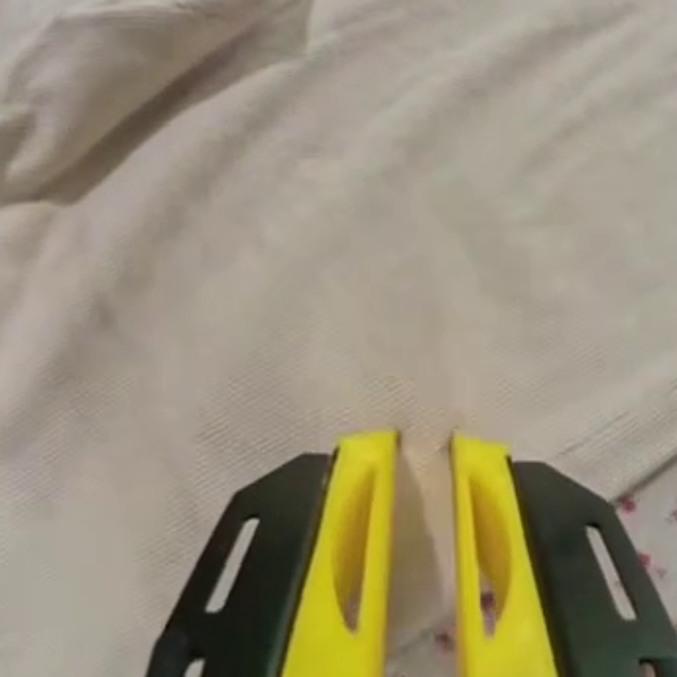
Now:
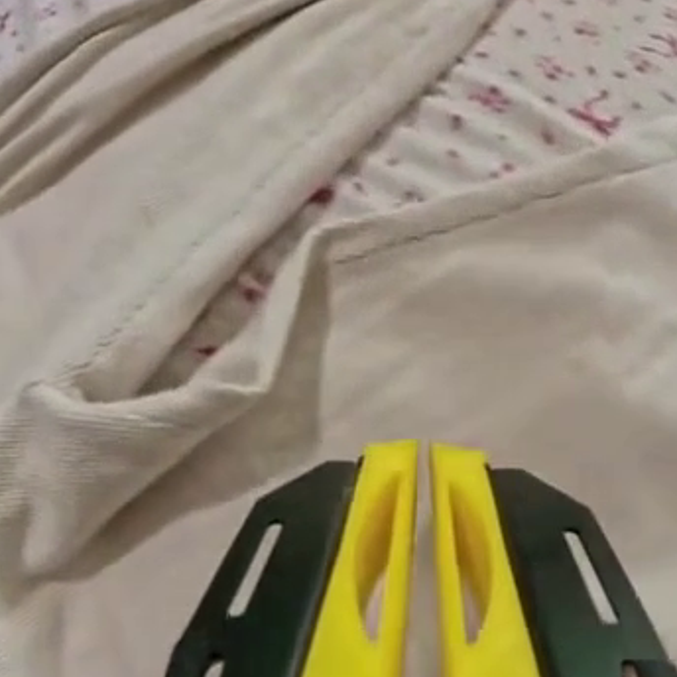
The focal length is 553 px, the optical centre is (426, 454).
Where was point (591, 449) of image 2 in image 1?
[590, 113]
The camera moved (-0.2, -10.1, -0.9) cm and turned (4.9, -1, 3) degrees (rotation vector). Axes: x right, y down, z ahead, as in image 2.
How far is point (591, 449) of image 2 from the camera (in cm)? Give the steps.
In image 1: (590, 113)
Lens distortion: too large to triangulate
Depth ≈ 17.7 cm
